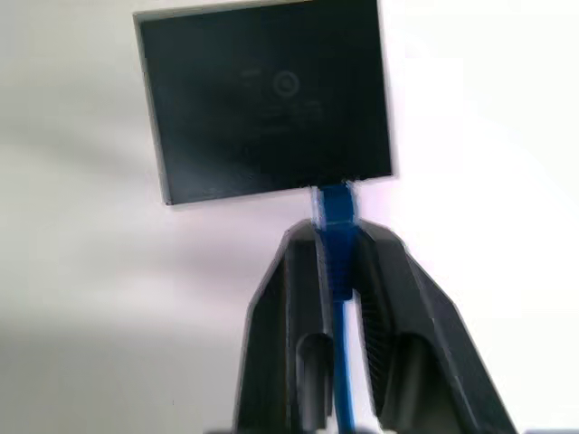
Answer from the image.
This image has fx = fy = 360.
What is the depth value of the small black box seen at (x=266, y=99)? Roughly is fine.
About 8cm
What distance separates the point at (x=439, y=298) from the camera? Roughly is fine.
About 7cm
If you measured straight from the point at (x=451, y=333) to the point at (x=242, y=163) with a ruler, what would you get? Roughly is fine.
About 5cm
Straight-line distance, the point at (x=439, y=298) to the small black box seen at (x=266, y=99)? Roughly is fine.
About 5cm
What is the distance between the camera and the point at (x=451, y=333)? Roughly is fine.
About 6cm
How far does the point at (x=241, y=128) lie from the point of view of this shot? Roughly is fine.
About 8cm
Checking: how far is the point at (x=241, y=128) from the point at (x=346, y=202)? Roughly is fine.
About 3cm
